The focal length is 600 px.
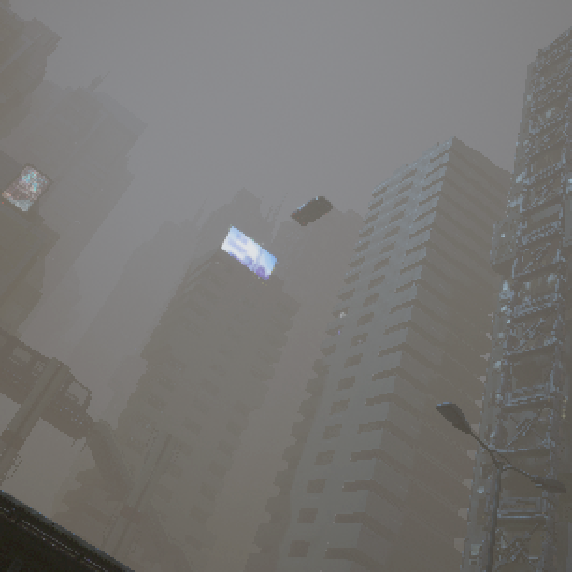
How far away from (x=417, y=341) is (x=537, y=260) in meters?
18.4

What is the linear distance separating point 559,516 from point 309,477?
94.5ft

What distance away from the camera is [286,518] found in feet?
219

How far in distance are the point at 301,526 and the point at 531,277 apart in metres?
32.7

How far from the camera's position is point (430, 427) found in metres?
67.6

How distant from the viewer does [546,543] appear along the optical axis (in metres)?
39.6

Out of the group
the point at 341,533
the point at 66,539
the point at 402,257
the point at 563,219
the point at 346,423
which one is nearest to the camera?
the point at 66,539

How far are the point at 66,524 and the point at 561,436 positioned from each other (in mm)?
56709

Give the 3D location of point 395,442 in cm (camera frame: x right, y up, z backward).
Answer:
(1004, -1434, -6256)

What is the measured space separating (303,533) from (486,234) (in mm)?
44306

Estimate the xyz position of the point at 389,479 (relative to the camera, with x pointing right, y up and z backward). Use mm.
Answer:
(9112, -17248, -60726)

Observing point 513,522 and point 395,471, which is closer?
point 513,522

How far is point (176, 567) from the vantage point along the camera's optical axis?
6565 cm

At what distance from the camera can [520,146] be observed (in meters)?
71.2

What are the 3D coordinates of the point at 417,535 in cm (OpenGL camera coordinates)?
(1141, -2191, -6058)

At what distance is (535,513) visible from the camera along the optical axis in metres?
41.4

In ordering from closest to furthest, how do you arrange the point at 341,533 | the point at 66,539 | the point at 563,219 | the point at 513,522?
the point at 66,539 → the point at 513,522 → the point at 563,219 → the point at 341,533

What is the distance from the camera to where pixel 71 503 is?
7999 centimetres

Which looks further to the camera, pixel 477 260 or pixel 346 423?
pixel 477 260

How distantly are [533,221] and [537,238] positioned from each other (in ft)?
22.0

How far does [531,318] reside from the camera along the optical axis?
2018 inches

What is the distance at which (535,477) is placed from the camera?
1364 inches

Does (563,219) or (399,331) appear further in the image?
(399,331)
